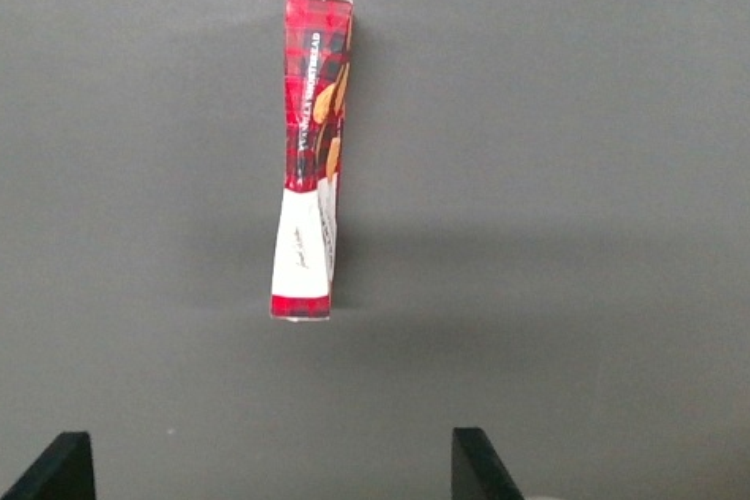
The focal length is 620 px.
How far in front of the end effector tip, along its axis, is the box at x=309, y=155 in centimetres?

23.8

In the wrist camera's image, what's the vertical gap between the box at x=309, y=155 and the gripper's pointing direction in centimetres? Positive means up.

+6.6

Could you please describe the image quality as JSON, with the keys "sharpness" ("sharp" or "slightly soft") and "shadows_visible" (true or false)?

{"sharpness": "slightly soft", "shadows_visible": true}

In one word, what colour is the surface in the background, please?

Grey

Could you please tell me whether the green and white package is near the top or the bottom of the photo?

Near the top, but it's red and white.

